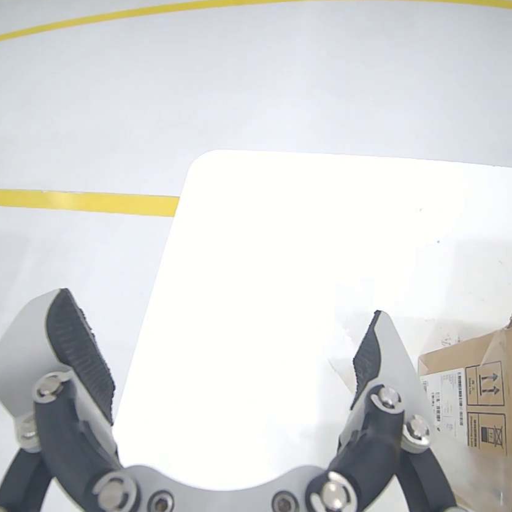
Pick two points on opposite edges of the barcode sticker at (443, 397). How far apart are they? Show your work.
Real size ~ 5.7 cm
Opposite edges: (443, 372), (445, 433)
Apparent size = sqrt((445 - 443)**2 + (433 - 372)**2) = 61 px
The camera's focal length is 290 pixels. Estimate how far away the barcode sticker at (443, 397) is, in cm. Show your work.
Distance = focal length * real size / apparent size = 290 * 5.7 / 61 = 27.1 cm
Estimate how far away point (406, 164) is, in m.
0.439
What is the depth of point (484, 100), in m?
1.172
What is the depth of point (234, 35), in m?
1.521
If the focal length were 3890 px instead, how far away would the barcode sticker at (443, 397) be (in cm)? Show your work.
Distance = focal length * real size / apparent size = 3890 * 5.7 / 61 = 363.5 cm
